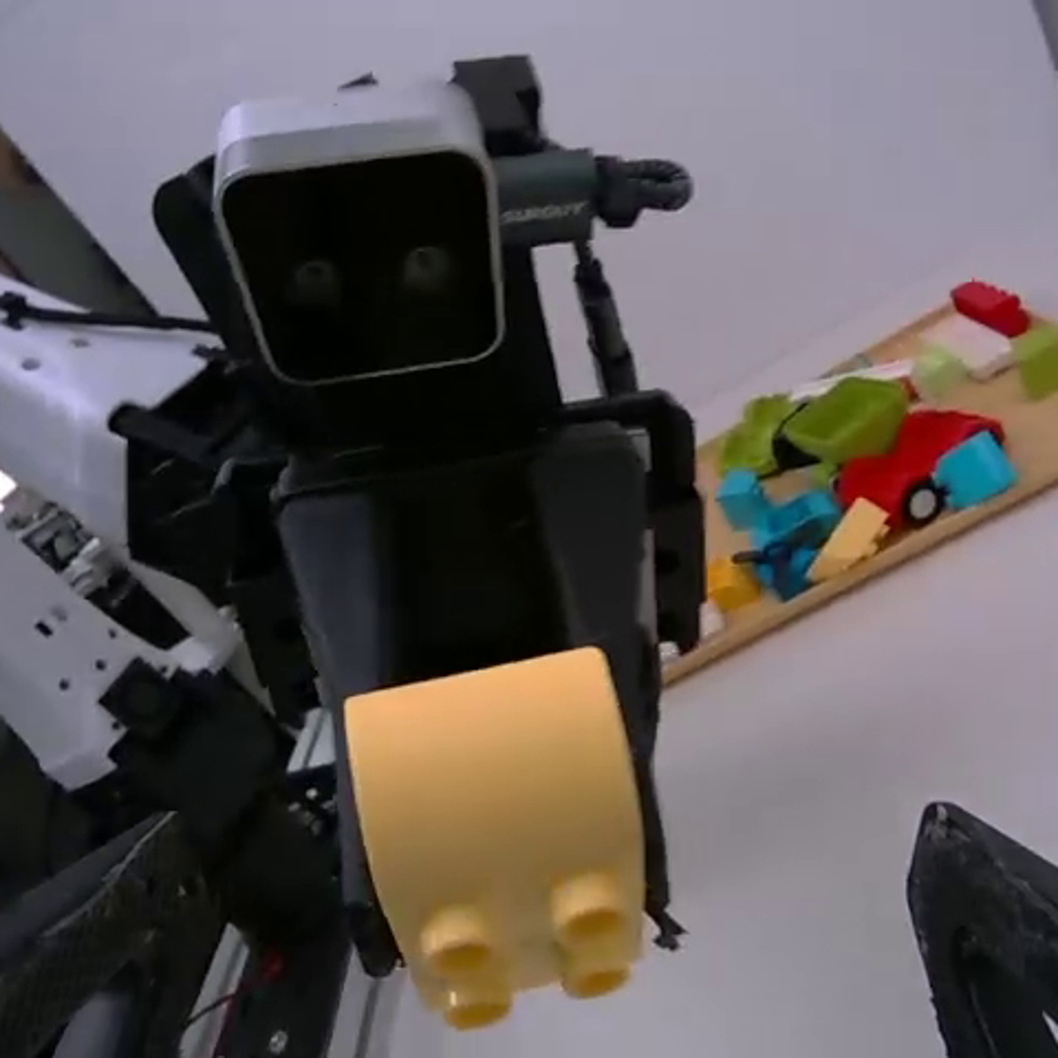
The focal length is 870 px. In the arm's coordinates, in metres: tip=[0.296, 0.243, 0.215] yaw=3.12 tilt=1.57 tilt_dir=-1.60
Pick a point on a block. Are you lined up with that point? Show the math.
Block: pixel (499, 816)
Where the gripper would land, going straight down: (621, 930)
Error right in the image: about -0.006 m
Error up in the image: about 0.007 m
Image right, in the arm's axes = (cos(yaw), sin(yaw)) = (cos(3.12), sin(3.12)) = (-1.000, 0.022)
Image up, in the arm's axes = (-sin(yaw), cos(yaw)) = (-0.022, -1.000)
Move = error right * image right + error up * image up = -0.006 * (-1.000, 0.022) + 0.007 * (-0.022, -1.000) = (0.006, -0.007) m
New position = tip + move = (0.296, 0.243) + (0.006, -0.007) = (0.302, 0.236) m
Length of the move = sqrt(0.006^2 + (-0.007)^2) = 0.009 m
Lined up (within 0.02 m)? 0.009 < 0.02, so yes
